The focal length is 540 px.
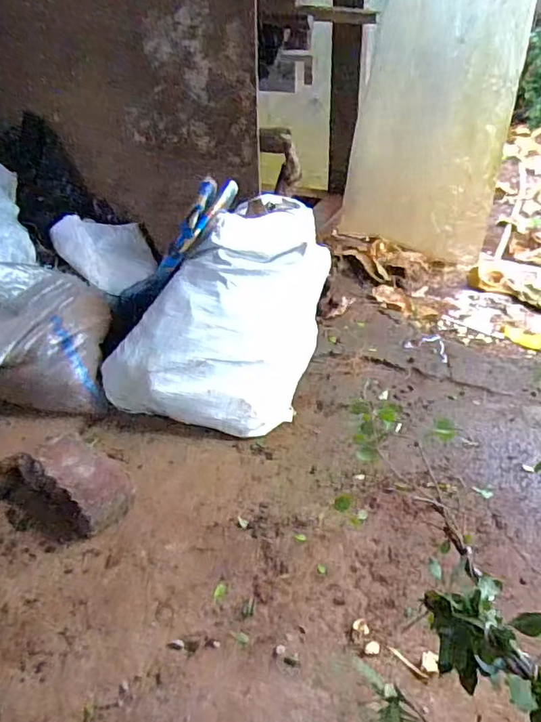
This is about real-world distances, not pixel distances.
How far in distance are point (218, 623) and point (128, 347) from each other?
0.578m

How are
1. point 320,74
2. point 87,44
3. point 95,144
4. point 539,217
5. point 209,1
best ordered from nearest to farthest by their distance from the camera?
point 209,1 < point 87,44 < point 95,144 < point 320,74 < point 539,217

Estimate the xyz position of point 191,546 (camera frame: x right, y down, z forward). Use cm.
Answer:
(-12.4, 28.9, 84.8)

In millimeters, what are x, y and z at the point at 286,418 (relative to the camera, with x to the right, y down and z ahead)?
(32, 115, 1098)

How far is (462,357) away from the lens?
1.321 m

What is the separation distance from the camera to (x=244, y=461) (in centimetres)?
101.3

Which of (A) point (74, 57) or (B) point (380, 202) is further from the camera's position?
(B) point (380, 202)

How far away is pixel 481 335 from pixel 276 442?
0.726 m

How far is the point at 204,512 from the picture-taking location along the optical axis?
2.975ft

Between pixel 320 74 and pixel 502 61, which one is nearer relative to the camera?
pixel 502 61

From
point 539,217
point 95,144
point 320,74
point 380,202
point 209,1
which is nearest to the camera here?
point 209,1

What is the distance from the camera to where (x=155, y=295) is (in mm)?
1160

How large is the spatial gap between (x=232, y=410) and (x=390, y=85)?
1.031 meters

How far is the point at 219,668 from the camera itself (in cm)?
68.8

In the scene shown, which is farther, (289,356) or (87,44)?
(87,44)

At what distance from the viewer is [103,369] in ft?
3.690

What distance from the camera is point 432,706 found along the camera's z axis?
651 millimetres

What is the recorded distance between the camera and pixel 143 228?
153.5cm

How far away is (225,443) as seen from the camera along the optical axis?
1.055 metres

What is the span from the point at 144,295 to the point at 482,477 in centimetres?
76.9

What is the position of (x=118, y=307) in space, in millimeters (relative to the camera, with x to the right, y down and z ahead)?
(-372, -130, 1328)

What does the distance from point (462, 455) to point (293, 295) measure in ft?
1.519

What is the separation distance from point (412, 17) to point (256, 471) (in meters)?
1.202
